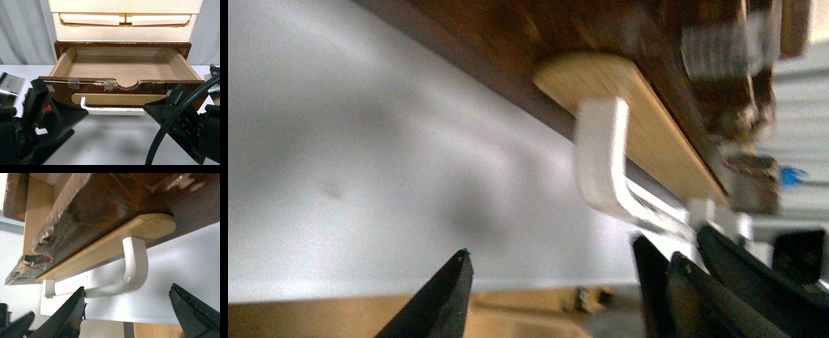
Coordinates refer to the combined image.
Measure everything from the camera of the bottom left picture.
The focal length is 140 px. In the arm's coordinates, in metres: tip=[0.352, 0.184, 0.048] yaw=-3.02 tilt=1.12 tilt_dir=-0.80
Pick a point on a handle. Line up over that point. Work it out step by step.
Handle: at (135, 266)
Spot straight below the gripper: (120, 287)
Gap right in the image: about 0.029 m
Gap up in the image: about 0.009 m
Image right, in the arm's axes = (cos(yaw), sin(yaw)) = (cos(-3.02), sin(-3.02)) = (-0.993, -0.121)
Image up, in the arm's axes = (-sin(yaw), cos(yaw)) = (0.121, -0.993)
Move = gap right * image right + gap up * image up = 0.029 * (-0.993, -0.121) + 0.009 * (0.121, -0.993) = (-0.028, -0.012) m
New position = tip + move = (0.352, 0.184) + (-0.028, -0.012) = (0.324, 0.172) m
Length of the move = sqrt((-0.028)^2 + (-0.012)^2) = 0.030 m
Lined up before the move (within 0.02 m)? 0.030 >= 0.02, so no
